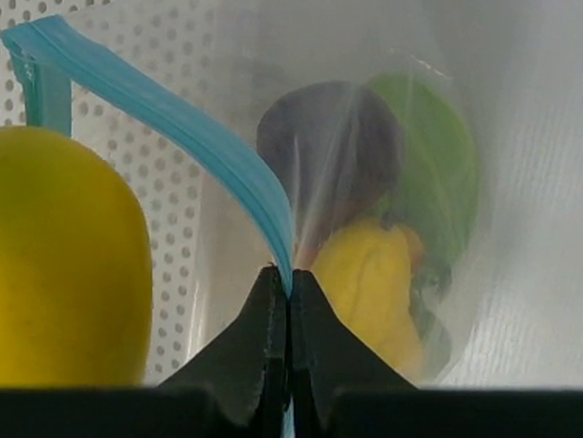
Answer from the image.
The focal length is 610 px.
Q1. Please compute the straight-line distance between the point at (x=157, y=207) and the point at (x=370, y=90). I need it in centimeters. Answer in a sentence.
A1. Measured in 3D, the distance from the point at (x=157, y=207) to the point at (x=370, y=90) is 13.8cm.

Q2. Looking at this photo, what's the depth of the point at (x=502, y=151) (centimeters)? Answer in a sentence.
A2. Looking through the camera, the point at (x=502, y=151) is about 29.1cm away.

Q3. Length of the straight line joining the point at (x=244, y=233) and the point at (x=521, y=218) (centimeters)? Answer in a sentence.
A3. A straight line from the point at (x=244, y=233) to the point at (x=521, y=218) would be 14.2cm long.

Q4. Which one is farther, camera-wise: the point at (x=370, y=90) or the point at (x=157, y=207)? Answer in a sentence.
A4. Depth comparison of the point at (x=370, y=90) and the point at (x=157, y=207): the farther is the point at (x=157, y=207).

Q5. Tell me the distance between the point at (x=521, y=106) and the point at (x=454, y=278). I need it in centimeters. Answer in a sentence.
A5. The segment joining the point at (x=521, y=106) and the point at (x=454, y=278) has a length of 9.0cm.

Q6. Depth to the point at (x=454, y=278), please. I need it in centimeters. Answer in a sentence.
A6. The estimated depth of the point at (x=454, y=278) from the camera is 30.5cm.

Q7. Is it the case that the point at (x=244, y=233) lies farther from the camera than the point at (x=521, y=106)?
A7. yes

Q8. distance camera the point at (x=521, y=218)
I need it in centimeters. Tell me briefly.
A8. Measured from the camera, the point at (x=521, y=218) is 29.4cm away.

